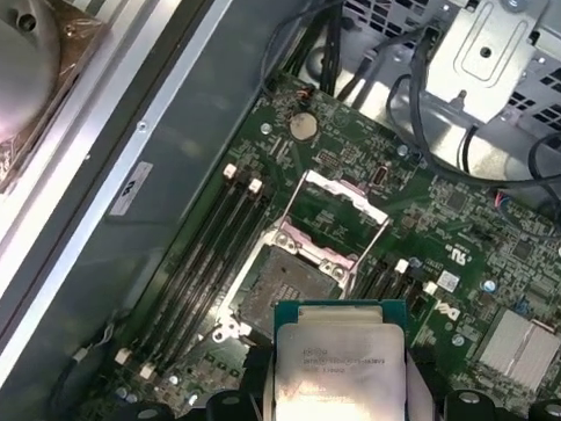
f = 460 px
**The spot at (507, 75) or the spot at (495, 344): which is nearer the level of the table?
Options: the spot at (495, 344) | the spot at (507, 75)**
the spot at (495, 344)

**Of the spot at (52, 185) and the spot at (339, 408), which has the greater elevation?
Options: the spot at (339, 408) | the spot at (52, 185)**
the spot at (339, 408)

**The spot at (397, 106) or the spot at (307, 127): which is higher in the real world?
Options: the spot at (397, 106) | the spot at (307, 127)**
the spot at (307, 127)

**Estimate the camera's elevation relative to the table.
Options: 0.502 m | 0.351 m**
0.351 m

